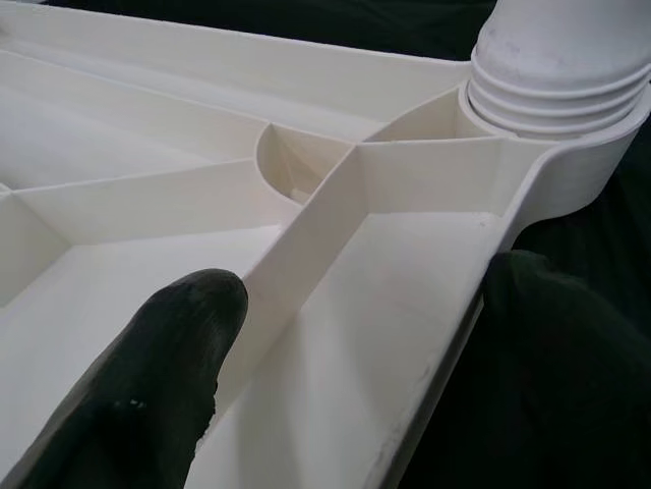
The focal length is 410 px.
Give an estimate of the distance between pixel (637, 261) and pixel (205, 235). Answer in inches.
Approximately 6.7 inches.
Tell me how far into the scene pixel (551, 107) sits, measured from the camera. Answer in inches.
Approximately 5.1 inches.
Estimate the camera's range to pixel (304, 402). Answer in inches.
Approximately 4.9 inches.
